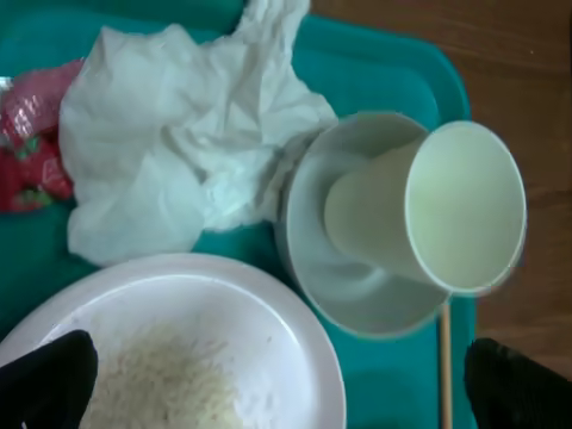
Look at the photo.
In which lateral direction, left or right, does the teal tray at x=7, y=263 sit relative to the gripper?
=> left
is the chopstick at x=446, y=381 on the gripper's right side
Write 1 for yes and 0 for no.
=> 1
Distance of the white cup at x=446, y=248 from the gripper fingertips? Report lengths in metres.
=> 0.126 metres
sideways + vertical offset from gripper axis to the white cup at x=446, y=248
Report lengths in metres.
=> 0.081 metres right; 0.026 metres down
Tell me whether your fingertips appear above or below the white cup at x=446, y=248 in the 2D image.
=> below
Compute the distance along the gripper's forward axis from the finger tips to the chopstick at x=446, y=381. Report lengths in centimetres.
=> 12.8 centimetres
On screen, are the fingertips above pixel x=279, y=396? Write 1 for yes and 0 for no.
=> 1
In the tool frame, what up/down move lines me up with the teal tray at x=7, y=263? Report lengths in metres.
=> 0.028 metres down
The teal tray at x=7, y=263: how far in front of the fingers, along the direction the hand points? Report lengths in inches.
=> 3.2 inches
